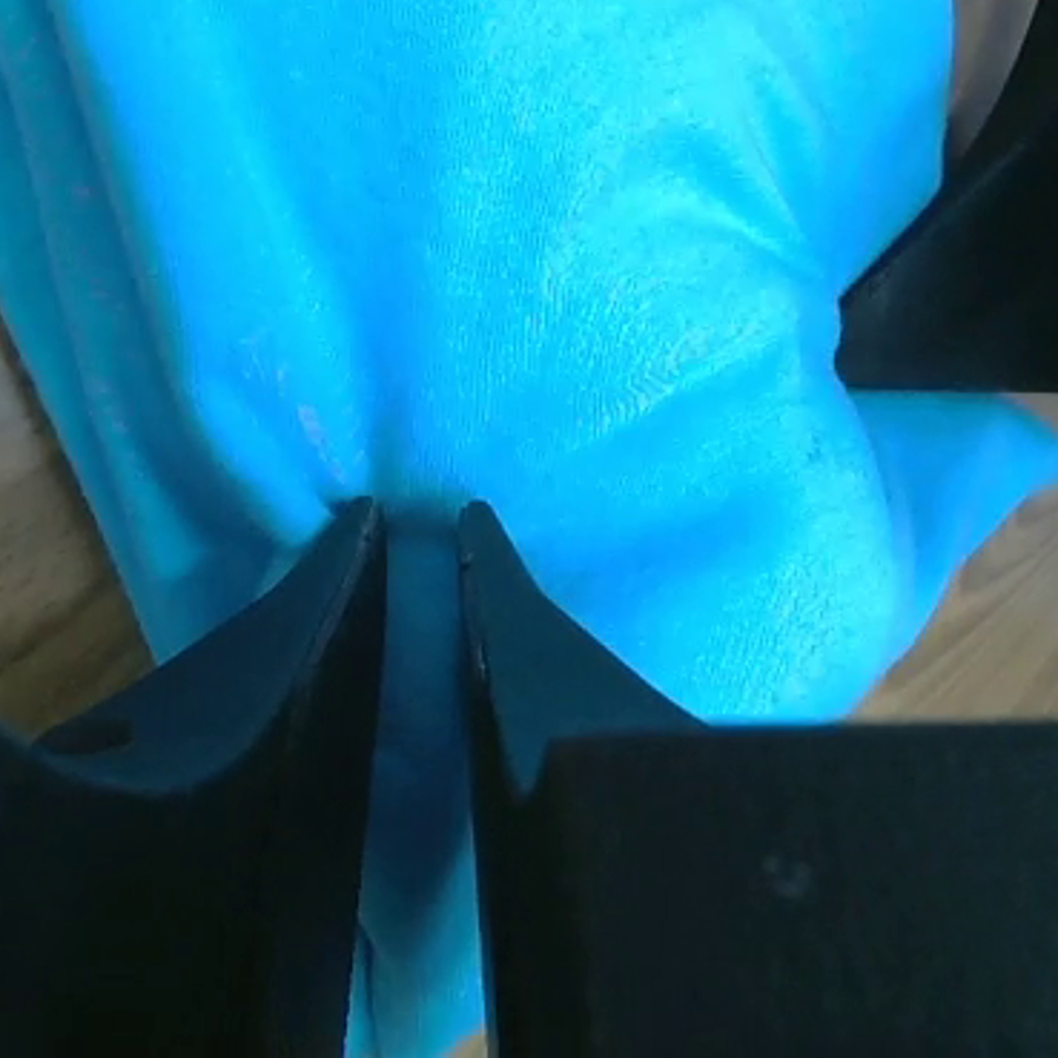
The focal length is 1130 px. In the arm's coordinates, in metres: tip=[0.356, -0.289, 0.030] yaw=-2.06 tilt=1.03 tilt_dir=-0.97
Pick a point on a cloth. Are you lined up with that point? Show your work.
Cloth: pixel (420, 75)
Where the gripper would land if lowered straight down: (415, 524)
Error right in the picture: about -0.004 m
Error up in the picture: about 0.058 m
Picture right, in the arm's axes = (cos(yaw), sin(yaw)) = (cos(-2.06), sin(-2.06)) = (-0.470, -0.883)
Picture up, in the arm's axes = (-sin(yaw), cos(yaw)) = (0.883, -0.470)
Move = error right * picture right + error up * picture up = -0.004 * (-0.470, -0.883) + 0.058 * (0.883, -0.470) = (0.053, -0.024) m
Target = tip + move = (0.356, -0.289) + (0.053, -0.024) = (0.409, -0.313) m
Distance to move = sqrt(0.053^2 + (-0.024)^2) = 0.058 m
Lined up (within 0.02 m)? 0.058 >= 0.02, so no
